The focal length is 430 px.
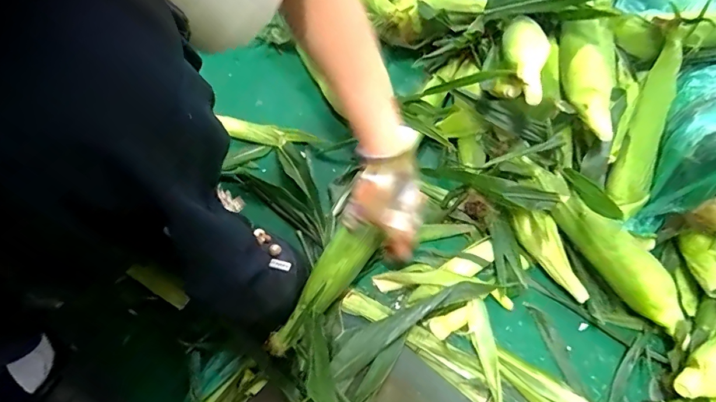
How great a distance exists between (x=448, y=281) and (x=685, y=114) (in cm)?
37.7

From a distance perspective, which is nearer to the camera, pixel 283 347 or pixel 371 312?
pixel 283 347

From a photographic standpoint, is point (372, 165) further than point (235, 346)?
No

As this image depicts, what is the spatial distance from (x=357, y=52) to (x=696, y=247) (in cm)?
50.4

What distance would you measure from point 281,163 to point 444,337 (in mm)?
344

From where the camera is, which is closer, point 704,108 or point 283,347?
point 283,347

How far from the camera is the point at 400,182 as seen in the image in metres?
0.455

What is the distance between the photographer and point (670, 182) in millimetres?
563

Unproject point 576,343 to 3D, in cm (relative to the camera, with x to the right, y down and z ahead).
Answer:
(27.2, 17.7, 53.2)

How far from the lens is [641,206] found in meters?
0.587

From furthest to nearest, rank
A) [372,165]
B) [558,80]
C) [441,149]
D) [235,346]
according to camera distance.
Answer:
[441,149], [558,80], [235,346], [372,165]

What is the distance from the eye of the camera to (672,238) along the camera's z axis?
0.586 metres

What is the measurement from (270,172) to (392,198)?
0.851 ft

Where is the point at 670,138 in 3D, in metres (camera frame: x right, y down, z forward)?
(0.396, -0.079, 0.542)

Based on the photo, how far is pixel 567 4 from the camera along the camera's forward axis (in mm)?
573

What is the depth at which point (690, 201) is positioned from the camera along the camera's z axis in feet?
1.811

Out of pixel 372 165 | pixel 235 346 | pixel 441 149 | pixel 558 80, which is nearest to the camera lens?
pixel 372 165

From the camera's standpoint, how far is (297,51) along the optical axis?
0.767m

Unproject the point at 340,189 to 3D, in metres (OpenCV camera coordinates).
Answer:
(-0.026, -0.018, 0.641)

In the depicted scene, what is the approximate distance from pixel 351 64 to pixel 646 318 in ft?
1.563

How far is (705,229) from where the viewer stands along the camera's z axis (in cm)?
53.9

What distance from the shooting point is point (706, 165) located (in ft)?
1.717

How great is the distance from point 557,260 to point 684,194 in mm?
187
